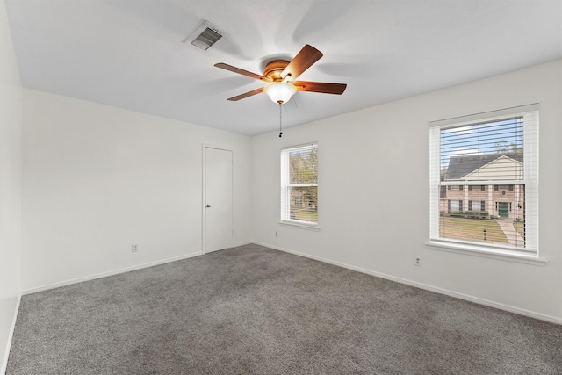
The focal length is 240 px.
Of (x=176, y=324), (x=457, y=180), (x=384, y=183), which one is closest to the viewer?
(x=176, y=324)

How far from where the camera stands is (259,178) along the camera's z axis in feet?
17.7

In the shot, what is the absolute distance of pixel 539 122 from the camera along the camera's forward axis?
237 cm

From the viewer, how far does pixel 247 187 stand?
18.0 feet

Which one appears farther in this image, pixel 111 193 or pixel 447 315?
pixel 111 193

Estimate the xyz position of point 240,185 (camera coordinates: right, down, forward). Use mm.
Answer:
(-919, -40, 5336)

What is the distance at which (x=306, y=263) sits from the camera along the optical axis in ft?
13.5

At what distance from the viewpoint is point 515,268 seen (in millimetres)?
2479

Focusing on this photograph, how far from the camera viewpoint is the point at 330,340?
2.03 metres

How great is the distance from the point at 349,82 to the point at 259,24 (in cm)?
137

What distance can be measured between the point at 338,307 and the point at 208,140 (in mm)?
3724

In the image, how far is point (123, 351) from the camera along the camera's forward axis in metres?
1.88

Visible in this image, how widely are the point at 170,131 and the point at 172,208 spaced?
4.48 feet

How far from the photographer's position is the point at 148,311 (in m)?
2.49

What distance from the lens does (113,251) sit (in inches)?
139

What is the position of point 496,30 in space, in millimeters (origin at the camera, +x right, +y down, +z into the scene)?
(1694, -1235, 1863)

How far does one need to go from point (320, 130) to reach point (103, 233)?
3.79 m

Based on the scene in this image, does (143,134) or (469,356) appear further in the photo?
(143,134)

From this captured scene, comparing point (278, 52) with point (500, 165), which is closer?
point (278, 52)

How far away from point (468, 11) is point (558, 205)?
79.8 inches

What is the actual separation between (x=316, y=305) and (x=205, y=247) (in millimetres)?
2767

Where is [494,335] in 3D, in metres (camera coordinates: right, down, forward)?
(1.89, 1.31, 2.09)

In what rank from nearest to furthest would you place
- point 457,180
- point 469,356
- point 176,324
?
point 469,356
point 176,324
point 457,180
